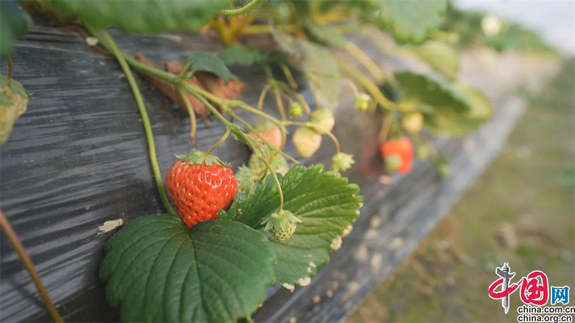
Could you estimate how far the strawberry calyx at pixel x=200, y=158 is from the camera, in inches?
approx. 12 in
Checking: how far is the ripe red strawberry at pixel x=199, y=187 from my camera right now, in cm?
approx. 31 cm
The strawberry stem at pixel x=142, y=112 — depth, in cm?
approx. 34 cm
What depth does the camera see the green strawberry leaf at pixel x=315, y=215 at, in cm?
approx. 33 cm
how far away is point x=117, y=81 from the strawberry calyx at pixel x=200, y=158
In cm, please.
approx. 8 cm
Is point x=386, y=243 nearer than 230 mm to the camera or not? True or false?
false
